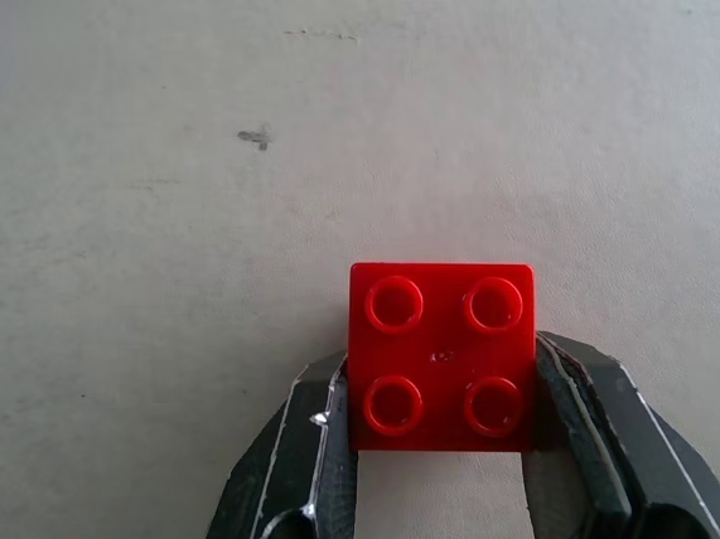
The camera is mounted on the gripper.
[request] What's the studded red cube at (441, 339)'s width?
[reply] 1.2 inches
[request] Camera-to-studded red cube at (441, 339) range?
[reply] 3.3 inches
